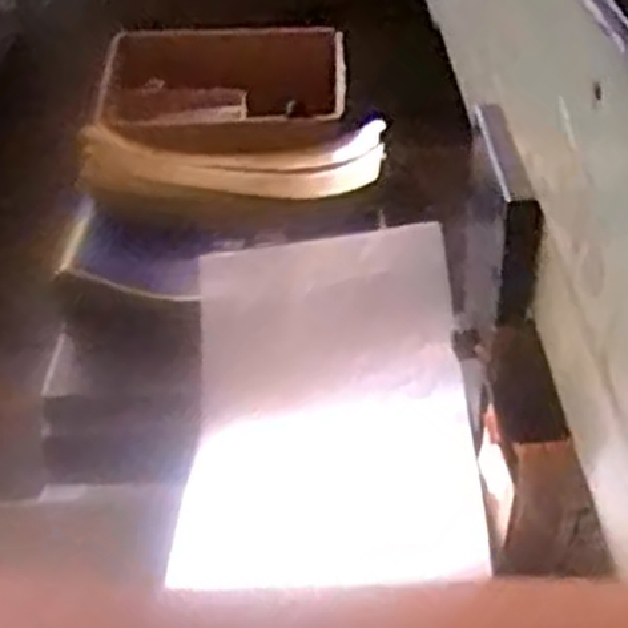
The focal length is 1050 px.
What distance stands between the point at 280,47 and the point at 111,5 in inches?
9.87

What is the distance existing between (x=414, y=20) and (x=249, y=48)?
0.617ft

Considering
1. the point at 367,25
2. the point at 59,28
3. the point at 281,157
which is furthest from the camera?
the point at 59,28

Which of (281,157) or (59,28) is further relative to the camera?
(59,28)

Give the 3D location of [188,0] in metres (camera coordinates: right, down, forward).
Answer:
(-0.153, -0.381, 1.286)

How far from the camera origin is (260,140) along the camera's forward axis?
102.4cm

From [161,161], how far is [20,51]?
451mm

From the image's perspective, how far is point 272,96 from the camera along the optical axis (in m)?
1.179

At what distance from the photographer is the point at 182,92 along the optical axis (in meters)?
1.126

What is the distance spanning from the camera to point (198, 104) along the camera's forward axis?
1.113m

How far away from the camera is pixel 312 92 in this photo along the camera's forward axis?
3.831ft

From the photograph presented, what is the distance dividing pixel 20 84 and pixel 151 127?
43.6 centimetres

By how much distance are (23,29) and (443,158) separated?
571mm

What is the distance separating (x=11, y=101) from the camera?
133.3 cm

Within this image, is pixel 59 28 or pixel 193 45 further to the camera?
pixel 59 28

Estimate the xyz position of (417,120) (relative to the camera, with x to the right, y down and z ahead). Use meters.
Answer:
(0.117, -0.221, 1.205)

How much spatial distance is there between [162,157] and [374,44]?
1.067ft

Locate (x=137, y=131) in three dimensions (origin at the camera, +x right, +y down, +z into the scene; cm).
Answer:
(-17.2, -17.9, 103.0)

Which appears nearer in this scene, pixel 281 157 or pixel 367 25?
pixel 281 157

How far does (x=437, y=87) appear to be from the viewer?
118.7cm

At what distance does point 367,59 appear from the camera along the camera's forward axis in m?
1.212

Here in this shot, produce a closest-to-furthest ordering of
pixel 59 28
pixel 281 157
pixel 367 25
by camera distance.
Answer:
pixel 281 157
pixel 367 25
pixel 59 28

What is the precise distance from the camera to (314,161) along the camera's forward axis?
1.005m
